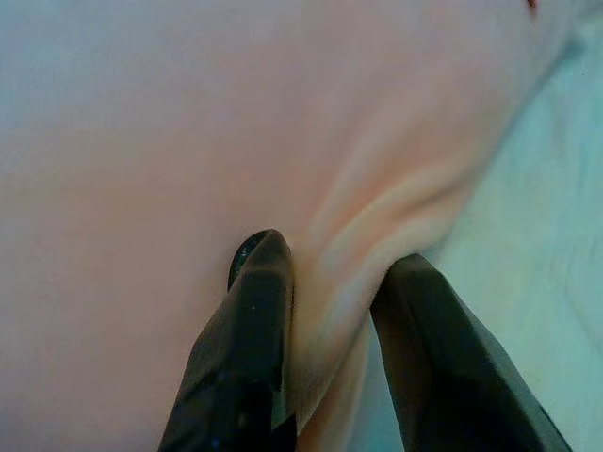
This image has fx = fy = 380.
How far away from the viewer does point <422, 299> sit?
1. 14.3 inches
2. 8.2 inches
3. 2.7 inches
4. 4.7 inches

3

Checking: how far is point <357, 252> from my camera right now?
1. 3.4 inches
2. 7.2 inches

1

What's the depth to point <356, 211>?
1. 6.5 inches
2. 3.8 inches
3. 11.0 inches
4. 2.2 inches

2

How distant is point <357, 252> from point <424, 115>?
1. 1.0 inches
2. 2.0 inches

2

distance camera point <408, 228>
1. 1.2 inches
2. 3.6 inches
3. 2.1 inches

2

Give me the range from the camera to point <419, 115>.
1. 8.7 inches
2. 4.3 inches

2

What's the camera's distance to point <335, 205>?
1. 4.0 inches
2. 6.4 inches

1

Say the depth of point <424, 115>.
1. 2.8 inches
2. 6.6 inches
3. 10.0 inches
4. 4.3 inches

4

